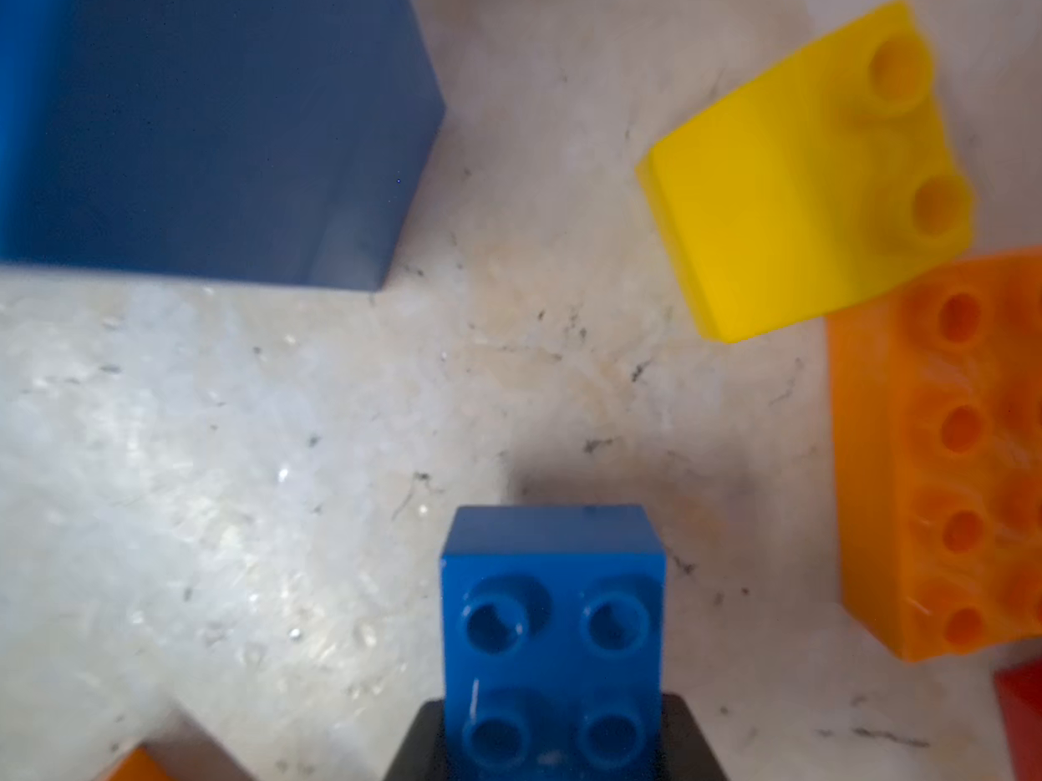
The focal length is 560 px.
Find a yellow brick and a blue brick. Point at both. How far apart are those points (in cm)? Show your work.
Yellow brick: at (810, 200), depth: about 8.0 cm
Blue brick: at (549, 575), depth: about 8.2 cm
Offset across the image: about 6.2 cm
Depth offset = 8.2 - 8.0 = 0.2 cm
Straight-line distance = sqrt(offset across the image^2 + depth offset^2) = sqrt(6.2^2 + 0.2^2) = 6.2 cm
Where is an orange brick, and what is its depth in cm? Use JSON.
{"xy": [955, 395], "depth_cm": 9.4}
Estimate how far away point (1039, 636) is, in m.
0.124
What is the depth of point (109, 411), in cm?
10.4
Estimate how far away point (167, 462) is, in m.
0.107
